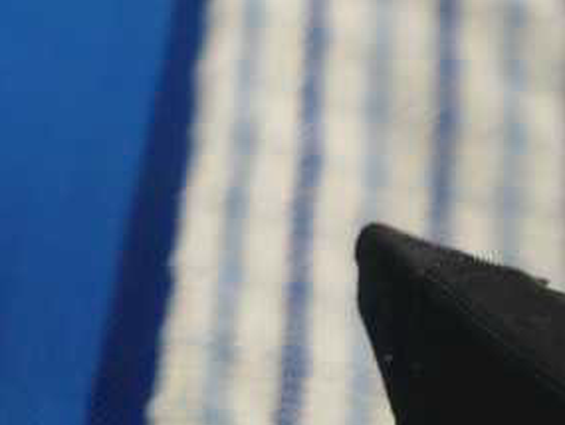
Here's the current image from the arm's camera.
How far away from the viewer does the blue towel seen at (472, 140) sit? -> Approximately 24.8 centimeters.
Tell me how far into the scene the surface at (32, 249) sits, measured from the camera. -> Approximately 22.9 centimeters.
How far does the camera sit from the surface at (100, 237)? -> Approximately 23.2 centimeters.
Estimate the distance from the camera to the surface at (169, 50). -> Approximately 24.5 centimeters.
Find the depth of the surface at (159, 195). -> Approximately 23.7 centimeters.
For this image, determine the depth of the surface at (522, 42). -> Approximately 25.7 centimeters.
